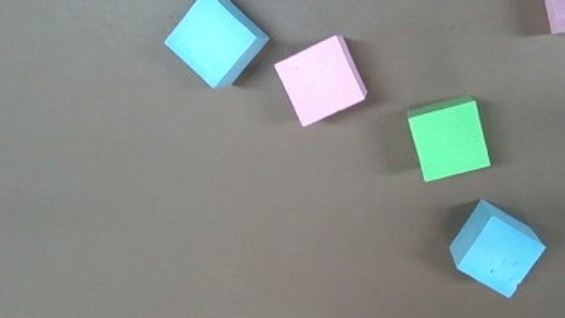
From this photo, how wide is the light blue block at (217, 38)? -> 2.6 inches
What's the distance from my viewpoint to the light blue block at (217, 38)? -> 19.4 inches
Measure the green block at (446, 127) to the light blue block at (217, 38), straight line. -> 8.4 inches
